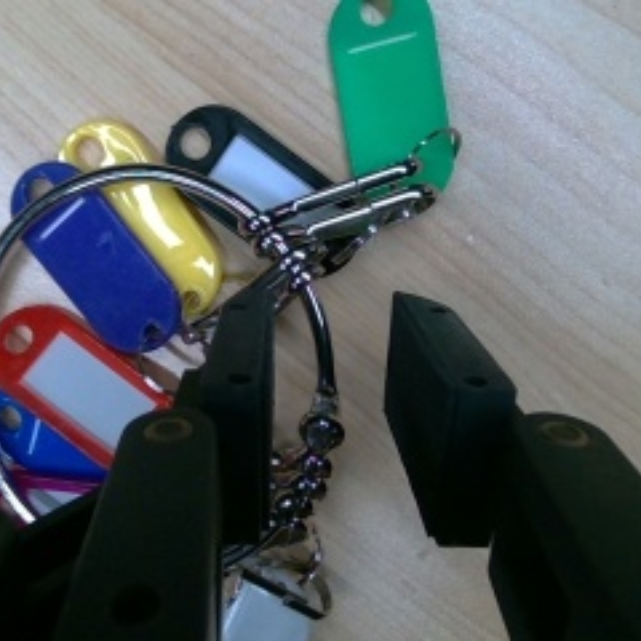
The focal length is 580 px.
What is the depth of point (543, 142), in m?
0.128
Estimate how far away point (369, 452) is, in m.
0.141
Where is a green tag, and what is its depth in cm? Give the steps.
Position in the image: (383, 33)
Edge pixels: (341, 103), (441, 86)
Size in the image = sqrt((441 - 341)^2 + (103 - 86)^2) = 101 px
Real size ≈ 2.1 cm
Depth = focal length * real size / size in the image = 580 * 2.1 / 101 = 12.1 cm
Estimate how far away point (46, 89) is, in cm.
12.8
